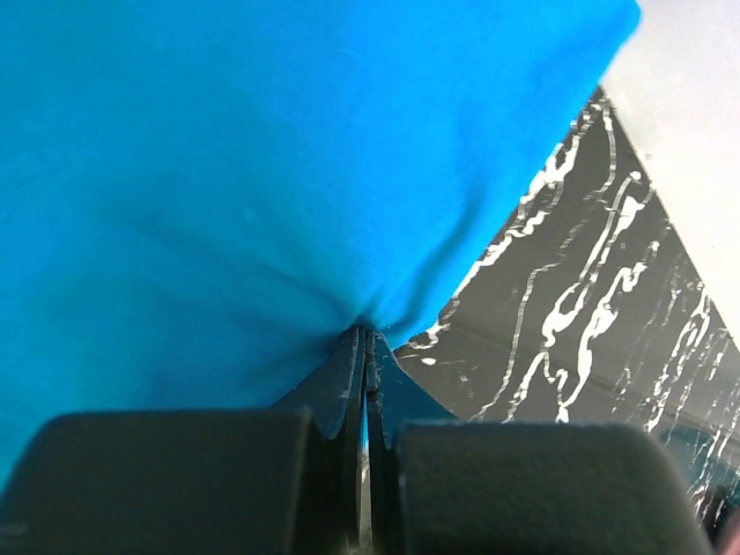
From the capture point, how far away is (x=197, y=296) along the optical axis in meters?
0.12

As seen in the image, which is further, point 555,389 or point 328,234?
point 555,389

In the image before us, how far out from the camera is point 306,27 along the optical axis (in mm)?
118

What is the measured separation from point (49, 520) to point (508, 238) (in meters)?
0.18

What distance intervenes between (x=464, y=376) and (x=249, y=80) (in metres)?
0.14

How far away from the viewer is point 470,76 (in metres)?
0.15

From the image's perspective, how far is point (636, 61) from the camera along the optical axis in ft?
0.62

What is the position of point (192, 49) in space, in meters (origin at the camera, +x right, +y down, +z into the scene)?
(-0.043, -0.056, 0.107)

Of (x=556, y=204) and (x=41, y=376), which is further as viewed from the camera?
(x=556, y=204)

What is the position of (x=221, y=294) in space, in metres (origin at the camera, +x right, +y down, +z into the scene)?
(-0.042, 0.004, 0.126)

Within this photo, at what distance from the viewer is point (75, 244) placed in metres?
0.10

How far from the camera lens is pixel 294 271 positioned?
134mm

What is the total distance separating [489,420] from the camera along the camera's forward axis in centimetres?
21.7

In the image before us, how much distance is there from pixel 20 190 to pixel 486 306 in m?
0.16

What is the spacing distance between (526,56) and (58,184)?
151mm

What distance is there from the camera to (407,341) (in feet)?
0.57

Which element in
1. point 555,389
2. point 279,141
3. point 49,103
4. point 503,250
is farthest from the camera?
point 555,389
